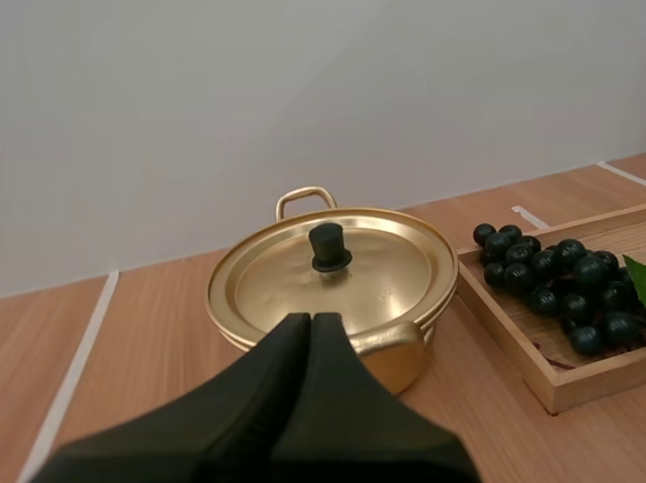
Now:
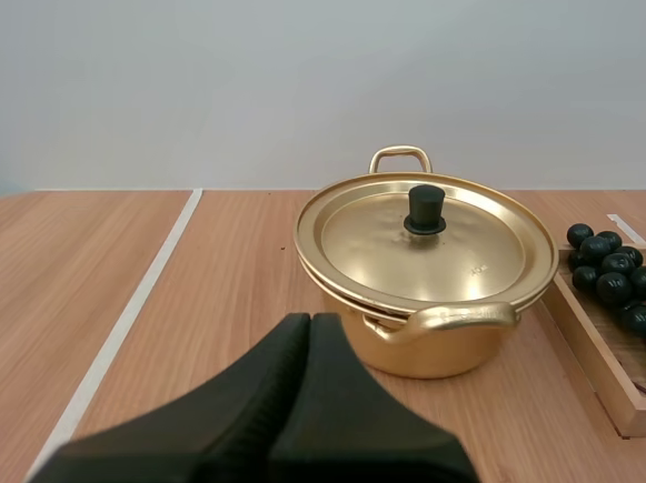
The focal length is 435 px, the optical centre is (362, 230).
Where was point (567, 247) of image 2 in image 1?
[476, 247]
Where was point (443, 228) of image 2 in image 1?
[349, 260]
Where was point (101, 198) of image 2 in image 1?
[7, 304]
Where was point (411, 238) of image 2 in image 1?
[321, 277]
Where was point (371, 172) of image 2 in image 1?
[277, 220]
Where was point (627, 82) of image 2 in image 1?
[498, 87]
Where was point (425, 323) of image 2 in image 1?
hidden
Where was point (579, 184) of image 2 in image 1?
[483, 185]
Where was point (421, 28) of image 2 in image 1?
[300, 74]
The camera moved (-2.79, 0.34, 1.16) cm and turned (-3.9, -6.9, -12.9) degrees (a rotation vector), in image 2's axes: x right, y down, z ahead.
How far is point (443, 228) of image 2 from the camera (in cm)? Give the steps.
Match in image 1: (349, 260)
Lens distortion: small
Without the rotation = (349, 260) rotated by (3.9, 6.9, 12.9) degrees = (398, 233)
Parallax in x = 398 - 443 = -45 px
Pixels from centre = 398 - 362 = 36 px
Depth = (focal length * move right - pixels from centre * move ahead) / parallax = (435 * (-2.79) - 36 * 1.16) / (-45) = (-1213.65 - 41.76) / (-45) = -1255.41 / (-45) = 27.9 cm
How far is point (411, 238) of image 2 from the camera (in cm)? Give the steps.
Match in image 1: (321, 277)
Lens distortion: small
Without the rotation = (321, 277) rotated by (3.9, 6.9, 12.9) degrees = (367, 243)
Parallax in x = 367 - 411 = -44 px
Pixels from centre = 367 - 362 = 5 px
Depth = (focal length * move right - pixels from centre * move ahead) / parallax = (435 * (-2.79) - 5 * 1.16) / (-44) = (-1213.65 - 5.8) / (-44) = -1219.45 / (-44) = 27.7 cm
